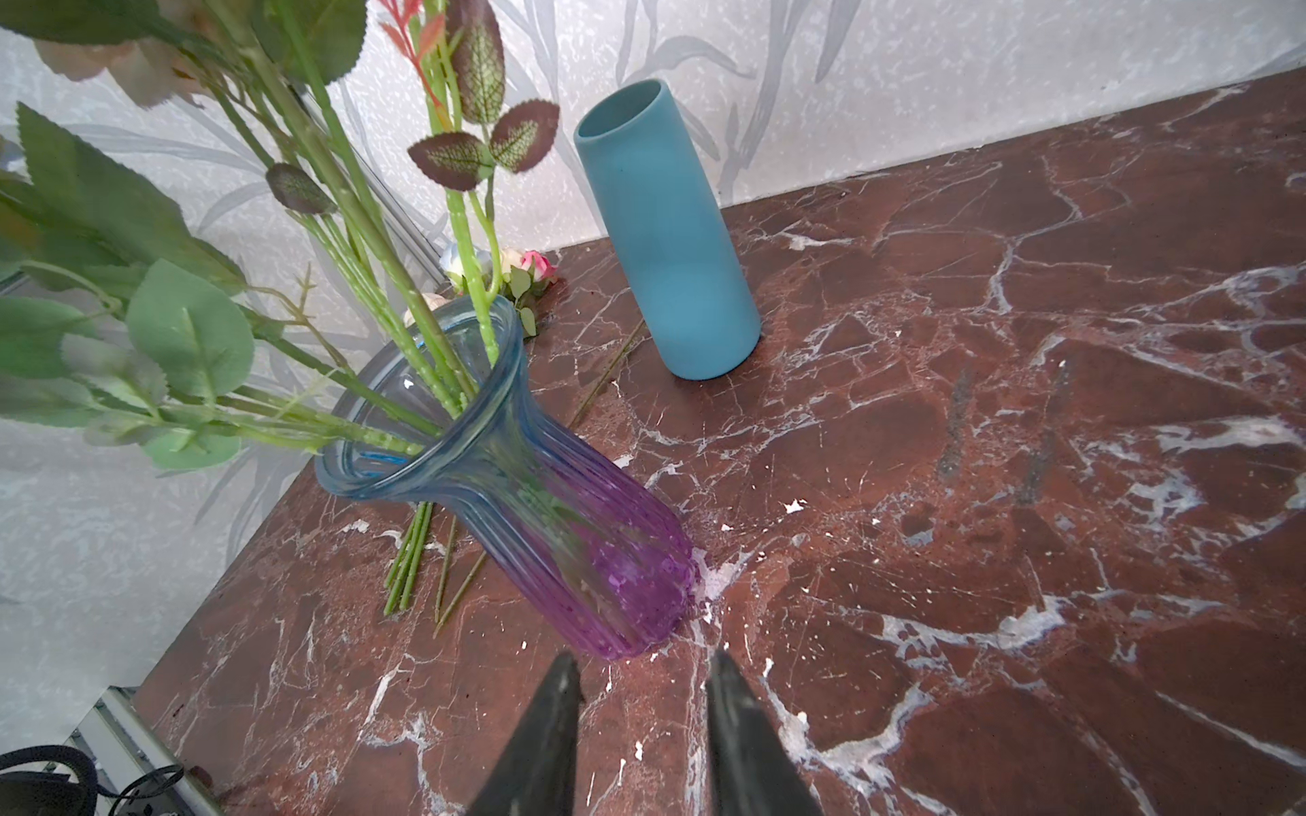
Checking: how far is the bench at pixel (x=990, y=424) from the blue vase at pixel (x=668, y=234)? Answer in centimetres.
24.8cm
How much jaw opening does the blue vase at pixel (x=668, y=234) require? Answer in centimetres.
8.4cm
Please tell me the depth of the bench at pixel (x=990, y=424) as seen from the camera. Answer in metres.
0.303m
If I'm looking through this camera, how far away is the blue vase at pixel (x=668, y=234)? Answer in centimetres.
33.2cm
